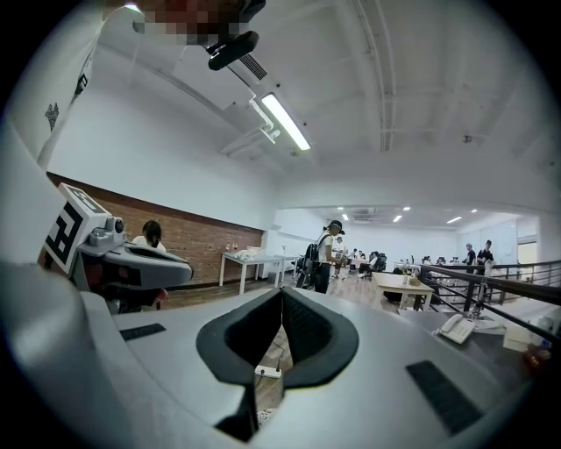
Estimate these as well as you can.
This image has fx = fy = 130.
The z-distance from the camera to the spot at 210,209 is 2.41 meters.
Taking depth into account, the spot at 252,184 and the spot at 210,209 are 1.27 meters apart.
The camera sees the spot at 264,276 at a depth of 3.68 meters.
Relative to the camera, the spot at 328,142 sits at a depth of 2.67 meters.
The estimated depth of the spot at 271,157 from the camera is 3.27 meters.
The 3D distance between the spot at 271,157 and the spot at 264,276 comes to 3.31 meters.
